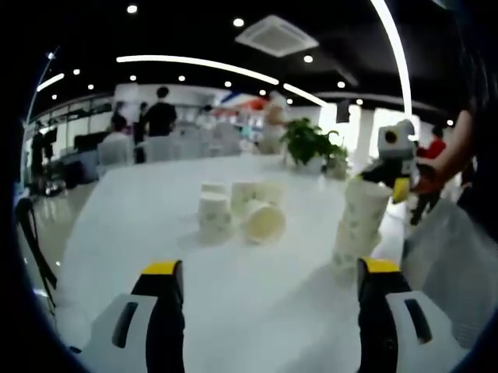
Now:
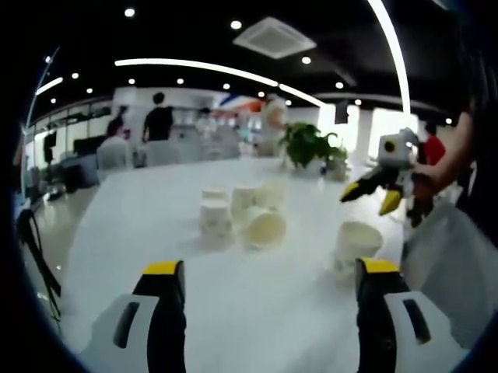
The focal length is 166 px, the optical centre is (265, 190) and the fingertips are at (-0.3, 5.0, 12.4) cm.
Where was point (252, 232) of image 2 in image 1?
[251, 226]
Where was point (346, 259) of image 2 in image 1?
[345, 254]
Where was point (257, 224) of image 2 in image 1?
[257, 218]
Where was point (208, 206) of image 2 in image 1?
[207, 198]
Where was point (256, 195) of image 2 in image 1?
[256, 189]
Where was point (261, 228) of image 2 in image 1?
[260, 222]
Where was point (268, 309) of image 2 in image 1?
[267, 305]
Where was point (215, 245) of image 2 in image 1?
[213, 238]
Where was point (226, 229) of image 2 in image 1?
[225, 223]
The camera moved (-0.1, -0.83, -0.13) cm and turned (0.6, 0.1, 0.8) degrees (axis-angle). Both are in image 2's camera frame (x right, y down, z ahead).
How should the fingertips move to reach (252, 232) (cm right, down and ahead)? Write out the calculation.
Match in image 1: (251, 226)
Lens distortion: small
With the camera's turn undone = (251, 226) rotated by (-0.6, -0.1, -0.8) degrees = (251, 228)
Disparity in y = 228 − 232 = -4 px, too small to triangulate
Estimated depth ≈ 29.6 cm
Right of the camera ≈ -2.3 cm
Down from the camera ≈ 7.7 cm
From the fingertips = (right, down, depth) − fingertips = (-2.3, 7.7, 29.6) − (-0.3, 5.0, 12.4) = (-2.0, 2.7, 17.2) cm
If I closed now, would that point be between the fingertips? no
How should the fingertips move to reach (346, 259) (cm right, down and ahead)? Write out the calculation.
Match in image 1: (345, 254)
Lens distortion: too large to triangulate
Estimated depth ≈ 19.8 cm
Right of the camera ≈ 11.4 cm
Down from the camera ≈ 9.6 cm
From the fingertips = (right, down, depth) − fingertips = (11.4, 9.6, 19.8) − (-0.3, 5.0, 12.4) = (11.7, 4.6, 7.4) cm
If I closed now, would that point be between the fingertips? no
